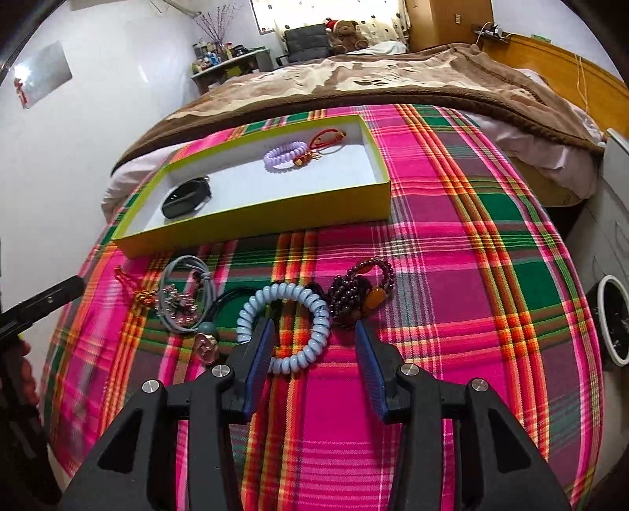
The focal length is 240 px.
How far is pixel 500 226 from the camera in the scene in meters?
0.15

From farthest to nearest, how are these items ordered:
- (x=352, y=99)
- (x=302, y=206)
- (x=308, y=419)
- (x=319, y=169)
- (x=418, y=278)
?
(x=352, y=99), (x=319, y=169), (x=302, y=206), (x=418, y=278), (x=308, y=419)

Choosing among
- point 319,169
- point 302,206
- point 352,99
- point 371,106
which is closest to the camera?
point 302,206

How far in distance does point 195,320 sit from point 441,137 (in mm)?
318

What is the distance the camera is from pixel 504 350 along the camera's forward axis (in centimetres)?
9.9

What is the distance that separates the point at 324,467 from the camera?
87mm

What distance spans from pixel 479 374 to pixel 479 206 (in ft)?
0.44

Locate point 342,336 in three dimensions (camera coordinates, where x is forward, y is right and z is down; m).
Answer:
(0.129, 0.016, 0.040)

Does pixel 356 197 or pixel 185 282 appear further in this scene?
pixel 185 282

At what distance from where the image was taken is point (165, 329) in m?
0.15

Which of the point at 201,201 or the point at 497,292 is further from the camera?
the point at 201,201

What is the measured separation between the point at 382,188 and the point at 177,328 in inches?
6.71

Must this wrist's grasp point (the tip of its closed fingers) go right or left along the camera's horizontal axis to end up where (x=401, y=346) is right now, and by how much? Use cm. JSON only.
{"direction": "right", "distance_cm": 4.7}

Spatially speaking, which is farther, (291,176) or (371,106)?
(371,106)

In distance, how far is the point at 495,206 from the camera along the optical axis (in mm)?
159

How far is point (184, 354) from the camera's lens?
14.0cm

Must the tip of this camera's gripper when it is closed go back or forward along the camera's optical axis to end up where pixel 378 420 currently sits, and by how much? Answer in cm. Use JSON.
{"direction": "back", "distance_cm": 3.2}

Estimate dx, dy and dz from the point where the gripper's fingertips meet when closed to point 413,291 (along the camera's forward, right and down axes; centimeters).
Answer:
(0.7, 5.9, -2.0)

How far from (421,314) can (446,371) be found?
0.04 m

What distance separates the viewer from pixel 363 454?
8.8 cm

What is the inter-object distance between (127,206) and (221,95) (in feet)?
2.94

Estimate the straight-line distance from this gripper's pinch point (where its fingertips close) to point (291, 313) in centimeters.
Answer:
2.1

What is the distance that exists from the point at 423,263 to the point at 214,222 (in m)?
0.15

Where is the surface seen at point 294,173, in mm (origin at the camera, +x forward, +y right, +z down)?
(234, -19, -91)

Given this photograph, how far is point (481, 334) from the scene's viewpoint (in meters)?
0.11

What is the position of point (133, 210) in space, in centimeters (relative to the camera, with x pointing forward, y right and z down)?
(23.1, -21.9, -6.5)

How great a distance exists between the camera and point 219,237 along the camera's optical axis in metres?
0.19
